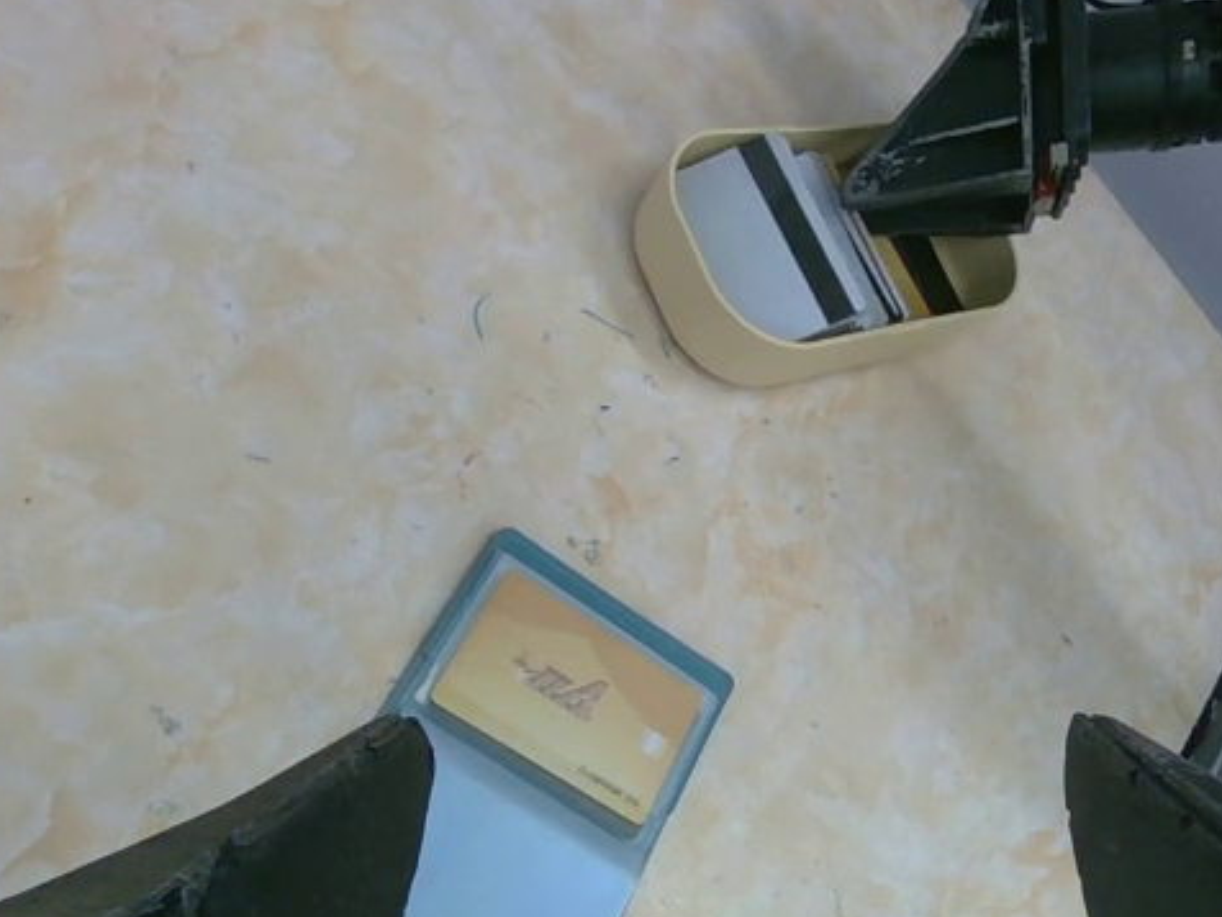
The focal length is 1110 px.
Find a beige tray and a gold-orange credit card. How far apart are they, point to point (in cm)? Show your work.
Beige tray: pixel (735, 350), depth ≈ 44.7 cm
Gold-orange credit card: pixel (553, 684), depth ≈ 38.1 cm
Gap across the image ≈ 14.4 cm
Depth gap = 44.7 − 38.1 = 6.6 cm
Distance = √(gap across the image² + depth gap²) = √(14.4² + 6.6²) = 15.8 cm
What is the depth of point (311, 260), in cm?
39.4
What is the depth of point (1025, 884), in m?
0.475
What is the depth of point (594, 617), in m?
0.395
